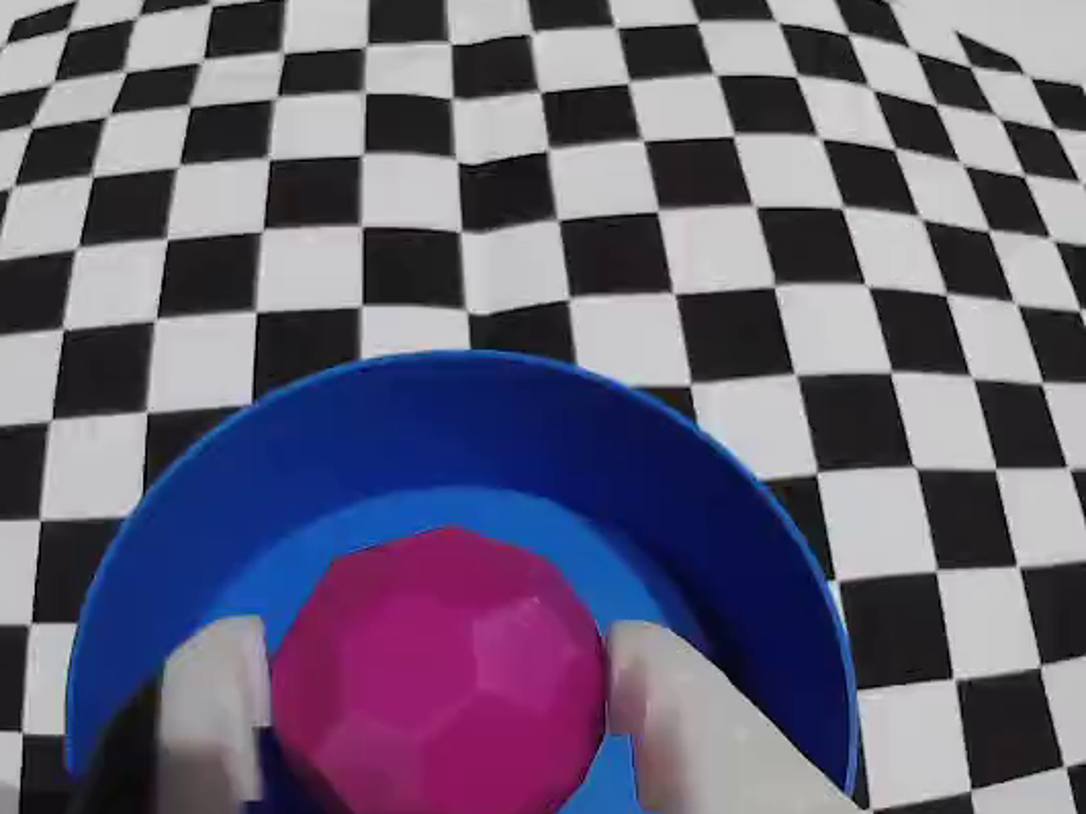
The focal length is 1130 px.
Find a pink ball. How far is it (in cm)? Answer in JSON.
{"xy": [438, 671], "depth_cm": 11.4}
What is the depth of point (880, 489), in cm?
19.4
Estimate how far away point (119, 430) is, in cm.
19.4
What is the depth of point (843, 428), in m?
0.199
